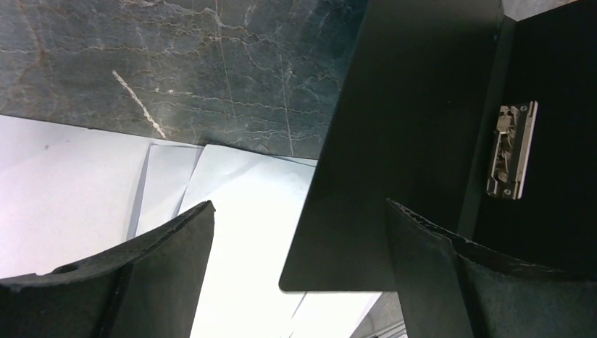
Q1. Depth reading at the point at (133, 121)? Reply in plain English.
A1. Along the camera's viewing axis, the point at (133, 121) is 16.3 cm out.

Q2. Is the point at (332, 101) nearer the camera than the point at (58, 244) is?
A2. no

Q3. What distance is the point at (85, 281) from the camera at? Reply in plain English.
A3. As far as I can tell, the point at (85, 281) is 6.1 cm from the camera.

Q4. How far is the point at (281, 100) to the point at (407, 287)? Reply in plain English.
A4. In the real scene, the point at (281, 100) and the point at (407, 287) are separated by 14.5 cm, point to point.

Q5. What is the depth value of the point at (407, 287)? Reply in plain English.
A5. From the lens, the point at (407, 287) is about 11.4 cm away.

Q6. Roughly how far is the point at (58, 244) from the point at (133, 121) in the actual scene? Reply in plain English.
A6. A string stretched from the point at (58, 244) to the point at (133, 121) would measure 7.9 cm.

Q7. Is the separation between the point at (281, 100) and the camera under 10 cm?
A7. no

